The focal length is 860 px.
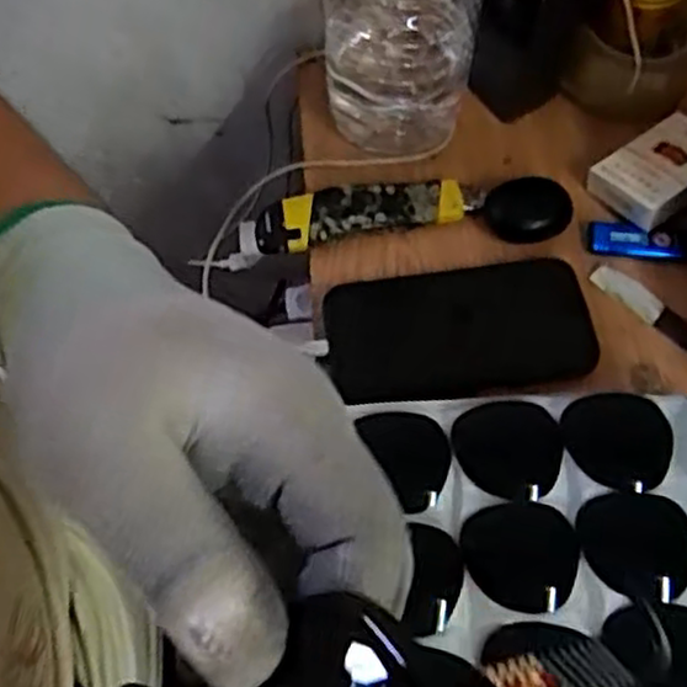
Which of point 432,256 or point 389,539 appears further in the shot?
point 432,256

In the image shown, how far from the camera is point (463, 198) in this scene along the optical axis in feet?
1.946

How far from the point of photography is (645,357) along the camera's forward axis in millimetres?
551

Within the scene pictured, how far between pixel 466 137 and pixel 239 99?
0.767 feet

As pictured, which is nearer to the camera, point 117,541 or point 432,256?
point 117,541

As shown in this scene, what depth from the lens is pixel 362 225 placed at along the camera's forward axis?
588mm

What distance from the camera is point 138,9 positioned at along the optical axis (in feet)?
2.111

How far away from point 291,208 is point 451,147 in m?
0.131

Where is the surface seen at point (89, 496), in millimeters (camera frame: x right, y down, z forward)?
(-58, 34, 200)

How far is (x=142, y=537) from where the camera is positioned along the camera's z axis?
197mm

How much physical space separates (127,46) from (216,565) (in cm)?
58.2

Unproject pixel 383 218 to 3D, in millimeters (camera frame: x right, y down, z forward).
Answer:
(28, -87, 589)

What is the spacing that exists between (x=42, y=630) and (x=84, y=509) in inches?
5.86

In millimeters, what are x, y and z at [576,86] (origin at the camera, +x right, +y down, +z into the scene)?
(173, -190, 625)

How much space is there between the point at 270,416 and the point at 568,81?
502 mm

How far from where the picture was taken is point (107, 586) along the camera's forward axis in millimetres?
403

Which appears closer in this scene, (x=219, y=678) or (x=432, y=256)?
(x=219, y=678)

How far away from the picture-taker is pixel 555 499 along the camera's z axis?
1.402 feet

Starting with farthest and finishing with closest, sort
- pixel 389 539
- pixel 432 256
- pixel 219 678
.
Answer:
pixel 432 256
pixel 389 539
pixel 219 678

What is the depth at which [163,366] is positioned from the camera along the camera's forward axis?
0.689 ft

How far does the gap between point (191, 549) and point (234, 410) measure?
1.28 inches

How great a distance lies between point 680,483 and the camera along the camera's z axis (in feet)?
1.411

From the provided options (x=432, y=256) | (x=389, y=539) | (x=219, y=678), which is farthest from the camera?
(x=432, y=256)
